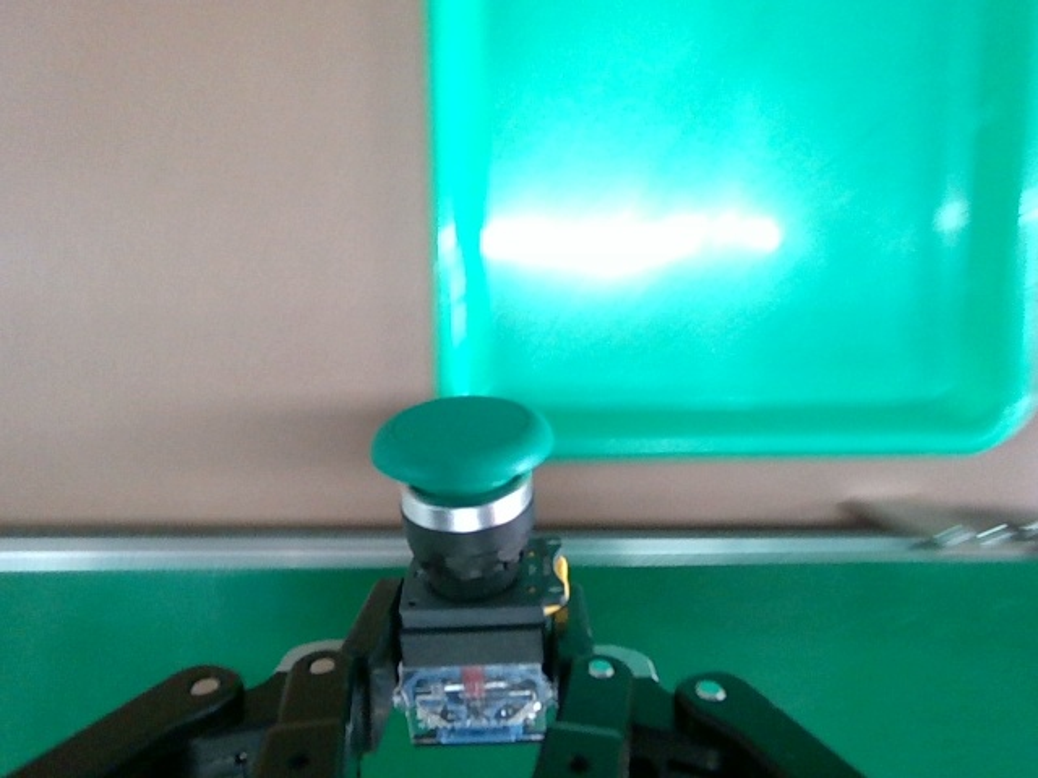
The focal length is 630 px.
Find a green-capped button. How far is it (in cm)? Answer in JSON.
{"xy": [456, 449], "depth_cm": 12.7}
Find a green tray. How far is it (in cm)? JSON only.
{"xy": [737, 227], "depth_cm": 27.9}
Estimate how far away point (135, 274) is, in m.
0.289
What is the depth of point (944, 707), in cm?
23.1
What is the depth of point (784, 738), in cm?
9.6
